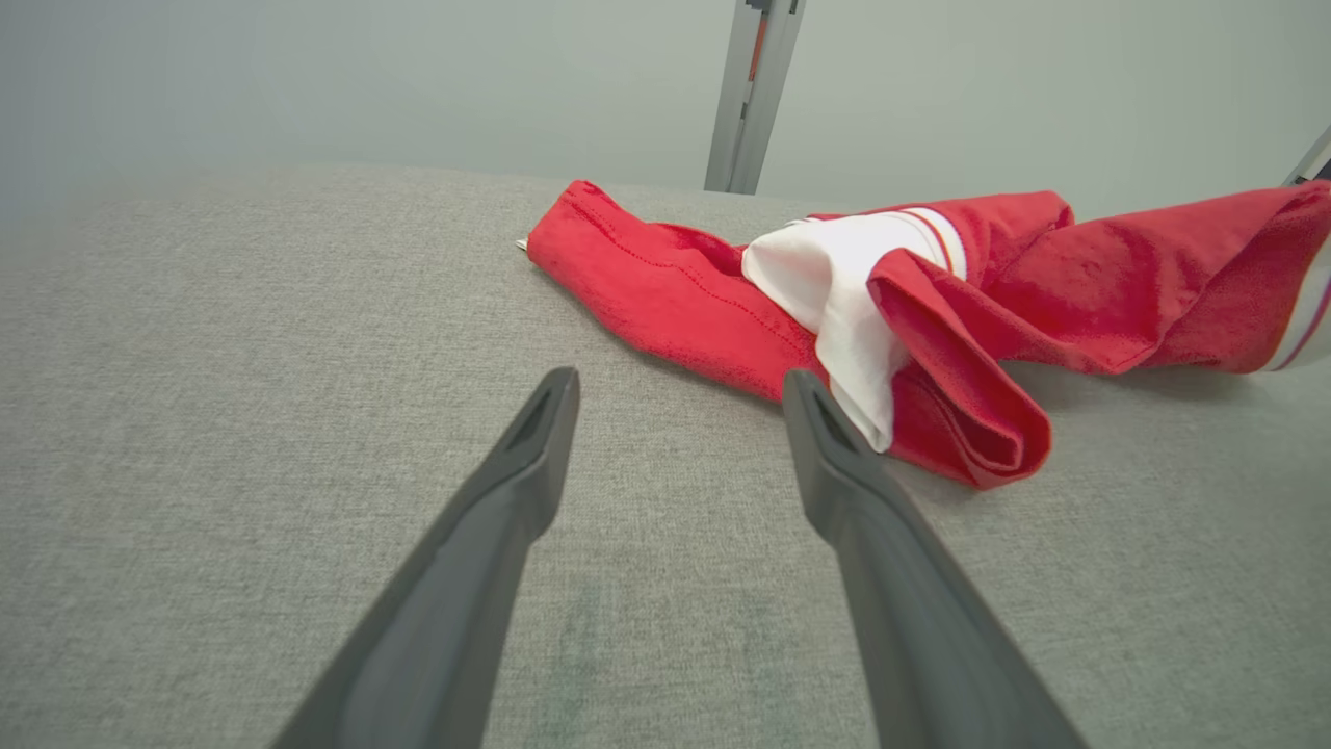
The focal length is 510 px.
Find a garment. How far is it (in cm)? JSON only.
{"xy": [894, 298], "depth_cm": 17.0}
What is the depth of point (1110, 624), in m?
0.162
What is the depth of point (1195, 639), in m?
0.161
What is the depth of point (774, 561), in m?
0.164
